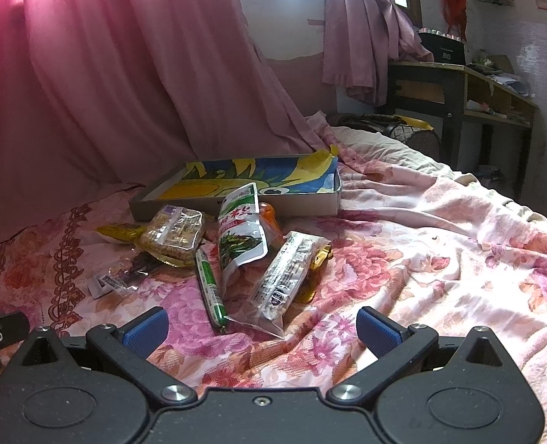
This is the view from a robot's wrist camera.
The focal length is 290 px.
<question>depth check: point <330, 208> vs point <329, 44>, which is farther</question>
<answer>Point <329, 44></answer>
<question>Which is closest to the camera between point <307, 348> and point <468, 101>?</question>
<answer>Point <307, 348></answer>
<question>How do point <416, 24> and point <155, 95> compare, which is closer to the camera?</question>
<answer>Point <155, 95></answer>
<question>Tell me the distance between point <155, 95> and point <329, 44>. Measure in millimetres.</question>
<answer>591 millimetres</answer>
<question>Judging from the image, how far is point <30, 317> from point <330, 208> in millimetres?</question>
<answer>434 millimetres</answer>
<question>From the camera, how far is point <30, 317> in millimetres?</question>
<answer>247 millimetres</answer>
